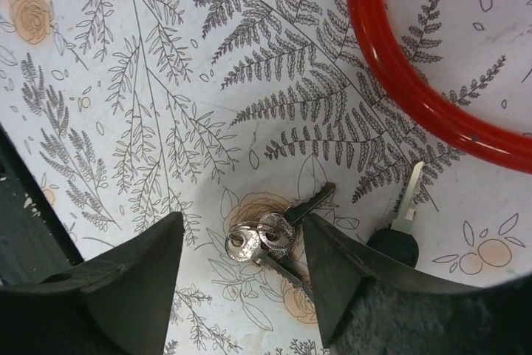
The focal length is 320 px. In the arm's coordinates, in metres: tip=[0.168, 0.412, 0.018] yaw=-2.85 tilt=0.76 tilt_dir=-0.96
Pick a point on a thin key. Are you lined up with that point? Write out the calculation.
Thin key: pixel (299, 211)
Spot straight below the gripper: (250, 213)
Gap right in the image ≈ 0.025 m
Gap up in the image ≈ 0.003 m
Image right, in the arm's axes = (cos(yaw), sin(yaw)) = (cos(-2.85), sin(-2.85)) = (-0.958, -0.287)
Image up, in the arm's axes = (-sin(yaw), cos(yaw)) = (0.287, -0.958)
Move = gap right · image right + gap up · image up = 0.025 · (-0.958, -0.287) + 0.003 · (0.287, -0.958) = (-0.023, -0.010) m
Goal = tip + move = (0.168, 0.412) + (-0.023, -0.010) = (0.145, 0.402) m
Distance to move = √((-0.023)² + (-0.010)²) = 0.025 m
Lined up (within 0.02 m)? 0.025 ≥ 0.02, so no
